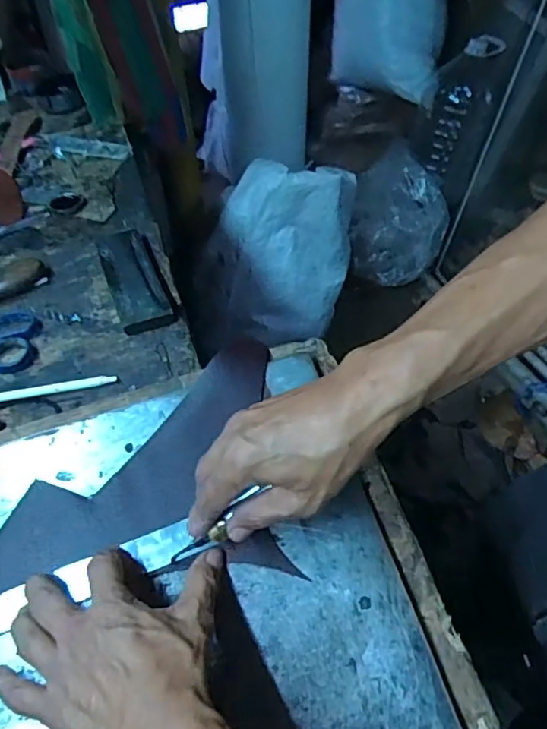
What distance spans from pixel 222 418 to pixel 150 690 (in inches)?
8.40

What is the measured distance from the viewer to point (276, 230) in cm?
111.9

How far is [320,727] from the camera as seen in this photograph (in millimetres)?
340

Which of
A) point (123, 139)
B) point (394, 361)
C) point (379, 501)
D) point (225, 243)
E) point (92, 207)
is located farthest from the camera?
point (225, 243)

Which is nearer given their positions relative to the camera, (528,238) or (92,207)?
(528,238)

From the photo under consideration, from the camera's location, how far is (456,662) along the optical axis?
1.171ft

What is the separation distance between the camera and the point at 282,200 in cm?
108.3

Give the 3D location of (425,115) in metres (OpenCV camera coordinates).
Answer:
(0.410, -0.673, 1.561)

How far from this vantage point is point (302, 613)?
376 mm

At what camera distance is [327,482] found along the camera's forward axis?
1.083ft

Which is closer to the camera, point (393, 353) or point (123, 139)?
point (393, 353)

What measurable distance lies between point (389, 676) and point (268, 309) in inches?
35.75

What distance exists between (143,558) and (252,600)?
8.2 centimetres

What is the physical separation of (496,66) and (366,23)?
14.74 inches

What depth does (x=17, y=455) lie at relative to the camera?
1.510 ft

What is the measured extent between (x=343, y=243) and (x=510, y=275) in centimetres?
88.4

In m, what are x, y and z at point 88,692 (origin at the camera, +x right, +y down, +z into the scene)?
(-0.098, 0.174, 0.306)

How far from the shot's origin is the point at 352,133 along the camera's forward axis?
180.8 centimetres

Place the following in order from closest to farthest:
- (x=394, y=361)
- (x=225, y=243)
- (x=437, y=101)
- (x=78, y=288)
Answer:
(x=394, y=361) → (x=78, y=288) → (x=225, y=243) → (x=437, y=101)

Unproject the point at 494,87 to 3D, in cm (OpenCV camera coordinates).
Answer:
(57.6, -72.0, 150.2)

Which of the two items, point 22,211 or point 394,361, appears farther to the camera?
point 22,211

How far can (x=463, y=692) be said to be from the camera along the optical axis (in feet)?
1.137

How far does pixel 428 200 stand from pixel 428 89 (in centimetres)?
27.8
